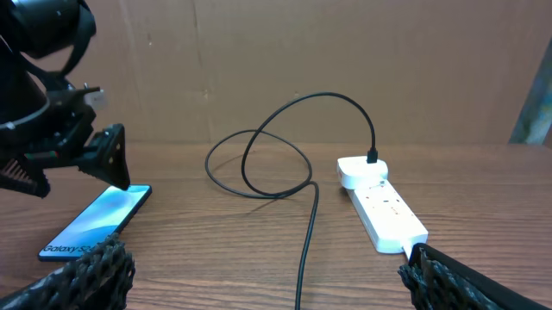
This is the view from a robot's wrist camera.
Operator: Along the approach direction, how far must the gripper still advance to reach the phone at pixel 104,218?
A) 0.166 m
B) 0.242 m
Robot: B
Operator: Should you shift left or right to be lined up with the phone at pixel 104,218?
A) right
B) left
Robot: B
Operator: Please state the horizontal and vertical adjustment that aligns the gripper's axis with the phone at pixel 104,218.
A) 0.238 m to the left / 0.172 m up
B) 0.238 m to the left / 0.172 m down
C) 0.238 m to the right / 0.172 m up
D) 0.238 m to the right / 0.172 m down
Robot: B
